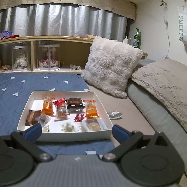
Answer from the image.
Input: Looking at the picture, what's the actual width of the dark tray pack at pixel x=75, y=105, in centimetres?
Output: 6.7
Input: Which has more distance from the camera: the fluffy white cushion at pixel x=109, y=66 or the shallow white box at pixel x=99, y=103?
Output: fluffy white cushion
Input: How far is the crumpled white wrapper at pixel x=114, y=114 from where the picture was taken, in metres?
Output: 0.510
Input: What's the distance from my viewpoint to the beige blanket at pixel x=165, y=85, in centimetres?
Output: 40.6
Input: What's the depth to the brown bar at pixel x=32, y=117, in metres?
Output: 0.401
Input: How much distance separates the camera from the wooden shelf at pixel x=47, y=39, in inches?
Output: 27.6
